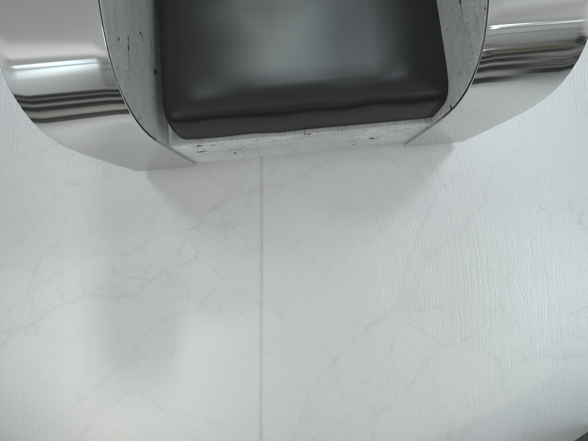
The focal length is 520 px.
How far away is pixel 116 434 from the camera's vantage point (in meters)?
1.33

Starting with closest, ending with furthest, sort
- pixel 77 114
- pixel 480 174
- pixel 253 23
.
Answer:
pixel 77 114 → pixel 253 23 → pixel 480 174

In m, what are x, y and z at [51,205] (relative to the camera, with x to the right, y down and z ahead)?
(-0.62, -0.04, 1.33)

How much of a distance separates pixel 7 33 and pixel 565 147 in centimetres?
126

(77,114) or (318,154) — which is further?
(318,154)

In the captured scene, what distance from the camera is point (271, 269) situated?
4.37 feet

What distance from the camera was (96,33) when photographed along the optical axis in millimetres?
689

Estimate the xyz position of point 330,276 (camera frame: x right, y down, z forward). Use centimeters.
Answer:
(9, 14, 133)

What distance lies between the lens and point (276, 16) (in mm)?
914

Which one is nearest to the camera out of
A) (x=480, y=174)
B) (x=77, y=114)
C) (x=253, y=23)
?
(x=77, y=114)

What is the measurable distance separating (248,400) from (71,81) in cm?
91

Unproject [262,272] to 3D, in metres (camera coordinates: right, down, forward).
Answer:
(-0.08, 0.13, 1.33)

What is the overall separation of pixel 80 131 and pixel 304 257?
0.67 m

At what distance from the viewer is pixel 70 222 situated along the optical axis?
4.38 ft

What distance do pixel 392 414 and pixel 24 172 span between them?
1.12 metres

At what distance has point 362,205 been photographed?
133cm

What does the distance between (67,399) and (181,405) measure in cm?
29

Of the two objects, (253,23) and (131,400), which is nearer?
(253,23)

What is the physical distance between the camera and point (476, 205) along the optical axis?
52.4 inches

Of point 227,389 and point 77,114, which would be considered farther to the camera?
point 227,389

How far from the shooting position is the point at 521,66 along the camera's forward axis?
76cm

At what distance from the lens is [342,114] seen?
924 mm

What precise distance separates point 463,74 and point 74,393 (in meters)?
1.18
